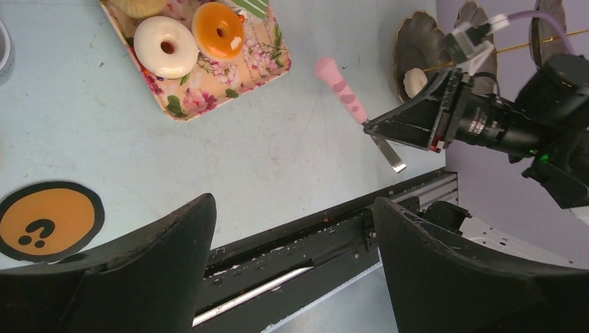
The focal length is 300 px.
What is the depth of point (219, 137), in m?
0.414
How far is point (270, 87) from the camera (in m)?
0.461
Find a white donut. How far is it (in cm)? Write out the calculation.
Position in the image: (162, 34)
Opposite edges: (145, 67), (185, 27)
Apparent size = √((185 - 145)² + (67 - 27)²) = 57 px
Real size ≈ 6.6 cm
Distance from the camera = focal length · real size / apparent size = 300 · 6.6 / 57 = 34.7 cm
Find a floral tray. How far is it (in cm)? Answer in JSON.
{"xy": [191, 95], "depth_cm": 38.5}
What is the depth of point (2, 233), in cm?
28.2
